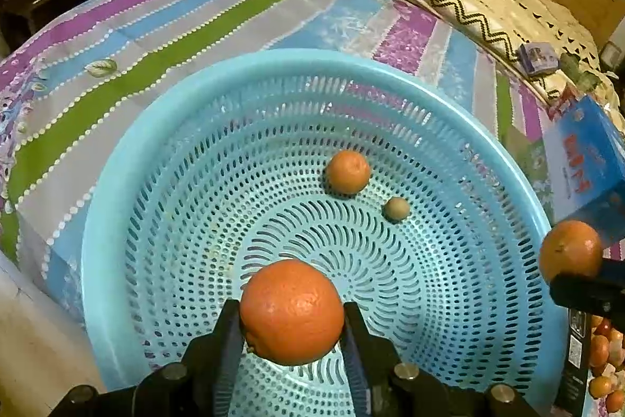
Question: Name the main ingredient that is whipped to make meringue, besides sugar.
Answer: Egg whites

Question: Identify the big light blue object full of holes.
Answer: A plastic basket

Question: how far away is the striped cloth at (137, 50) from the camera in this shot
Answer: 336 mm

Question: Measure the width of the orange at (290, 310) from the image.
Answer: 35 mm

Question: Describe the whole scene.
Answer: A light blue perforated plastic basket sits on a colorful striped cloth, with round fruit inside it. Black gripper fingers reach in from the bottom around a large orange fruit. On the right are a blue box, another dark gripper with an orange fruit, and a pile of small reddish and orange items.

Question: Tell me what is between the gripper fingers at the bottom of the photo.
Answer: A large orange fruit

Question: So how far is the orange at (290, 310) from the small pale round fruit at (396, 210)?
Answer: 244 mm

